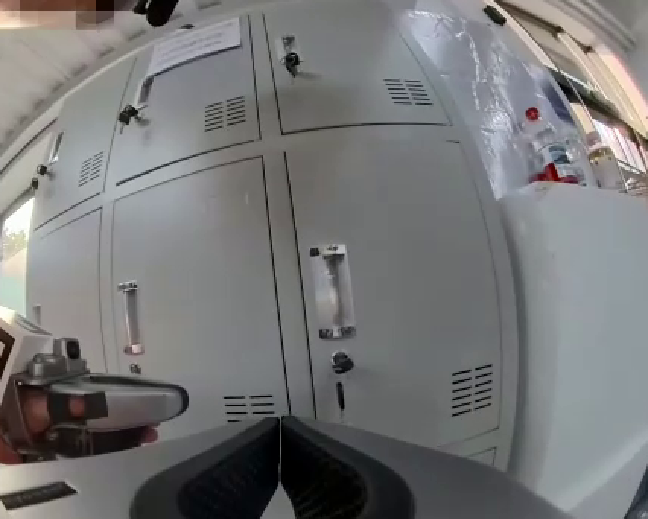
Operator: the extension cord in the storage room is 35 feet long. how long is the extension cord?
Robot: the extension cord is 35 feet long.
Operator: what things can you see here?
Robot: there are grey cabinet doors with handles and keys, a sheet of paper, a bottle with a red cap, a white surface, and part of a gripper.
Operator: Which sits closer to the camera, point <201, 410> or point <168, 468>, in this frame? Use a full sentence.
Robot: Out of point <201, 410> and point <168, 468>, closest to the camera is point <168, 468>.
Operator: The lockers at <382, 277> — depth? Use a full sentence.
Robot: Seen from the camera, the lockers at <382, 277> lies at a depth of 0.275 m.
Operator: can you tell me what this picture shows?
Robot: a wide, curved view of a grey metal cabinet with several doors, seen from above a gripper's dark jaws.
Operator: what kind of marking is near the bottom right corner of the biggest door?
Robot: rows of short dark slots
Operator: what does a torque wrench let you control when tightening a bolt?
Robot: how much torque is applied
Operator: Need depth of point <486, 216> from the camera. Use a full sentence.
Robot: The z-distance from the camera to point <486, 216> is 0.302 m.
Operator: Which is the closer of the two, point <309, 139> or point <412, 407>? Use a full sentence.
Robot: Between point <309, 139> and point <412, 407>, the one closer to the camera is point <412, 407>.
